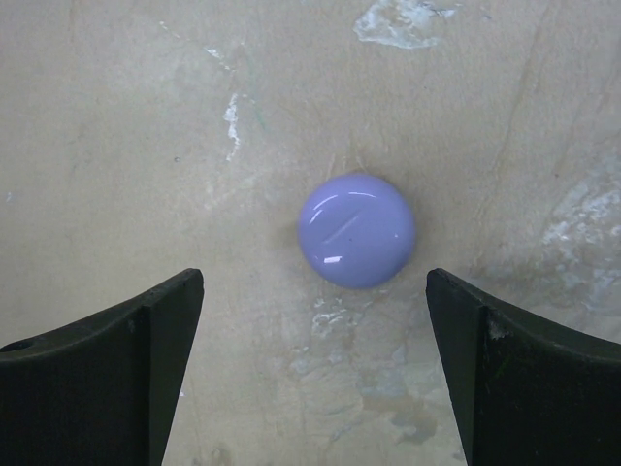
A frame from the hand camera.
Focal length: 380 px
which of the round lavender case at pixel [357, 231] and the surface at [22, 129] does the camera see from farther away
The surface at [22, 129]
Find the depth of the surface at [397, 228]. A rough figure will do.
15 centimeters
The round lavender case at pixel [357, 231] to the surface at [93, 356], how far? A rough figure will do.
10 centimeters
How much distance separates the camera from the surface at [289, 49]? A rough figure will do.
16 centimeters
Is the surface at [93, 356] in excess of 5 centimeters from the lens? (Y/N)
Y
